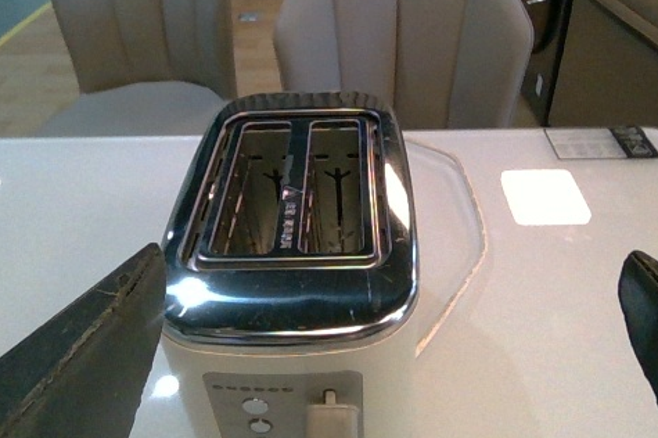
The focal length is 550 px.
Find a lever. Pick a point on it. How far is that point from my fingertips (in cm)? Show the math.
Where the fingertips would meet: pixel (389, 267), depth ≈ 10.0 cm
Lever: pixel (330, 422), depth ≈ 29.0 cm
Ahead = object depth − fingertip depth = 29.0 − 10.0 = 19.0 cm
Right of the fingertips ≈ -1.6 cm
Down from the fingertips ≈ 12.4 cm
Straight-line distance = √(ahead² + right² + down²) = √(19.0² + (-1.6)² + 12.4²) = 22.7 cm
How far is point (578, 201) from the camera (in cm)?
64.3
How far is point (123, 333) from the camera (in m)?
0.083
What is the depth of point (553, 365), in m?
0.468
